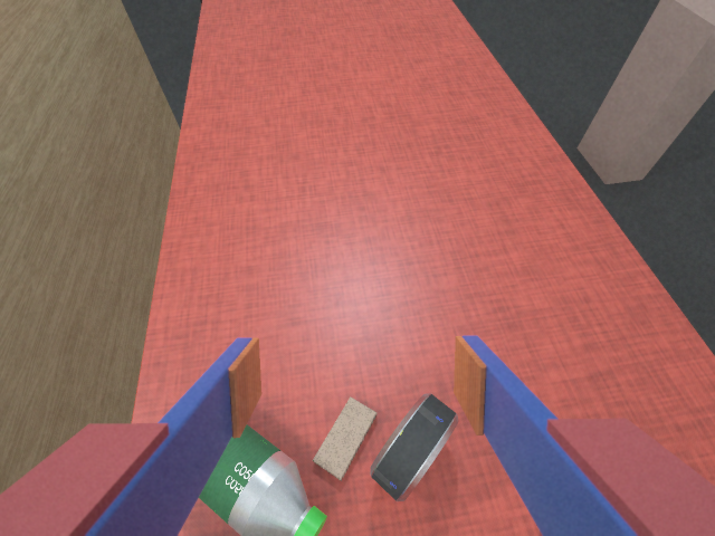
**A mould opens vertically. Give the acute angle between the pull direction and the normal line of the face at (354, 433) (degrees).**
0

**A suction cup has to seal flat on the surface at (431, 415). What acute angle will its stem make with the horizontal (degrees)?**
65

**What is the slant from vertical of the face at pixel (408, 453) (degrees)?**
67

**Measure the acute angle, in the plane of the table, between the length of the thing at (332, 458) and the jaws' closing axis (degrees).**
59

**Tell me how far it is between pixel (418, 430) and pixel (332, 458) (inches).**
4.0

